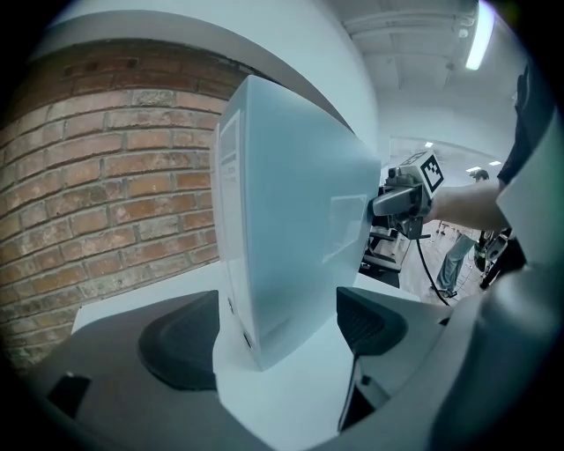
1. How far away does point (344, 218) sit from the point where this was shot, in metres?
0.132 m.
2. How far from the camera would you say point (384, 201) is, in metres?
0.160 m.
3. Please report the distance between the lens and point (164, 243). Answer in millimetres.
302 mm.
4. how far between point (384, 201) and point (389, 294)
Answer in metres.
0.310 m.
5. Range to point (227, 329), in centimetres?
22.1 cm.
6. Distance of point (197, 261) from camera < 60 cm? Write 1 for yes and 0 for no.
1
